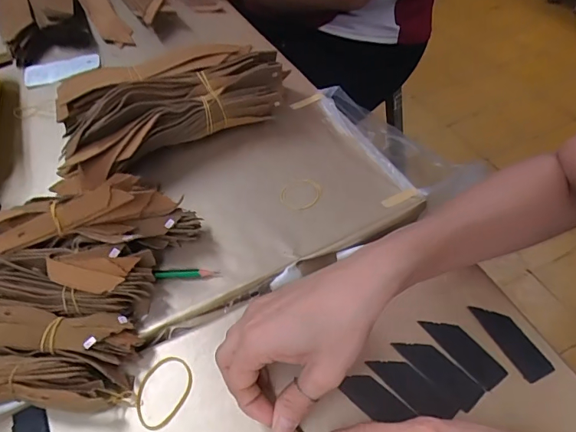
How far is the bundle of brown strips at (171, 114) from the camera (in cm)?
48.2
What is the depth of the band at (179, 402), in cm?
32.8
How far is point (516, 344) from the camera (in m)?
0.33
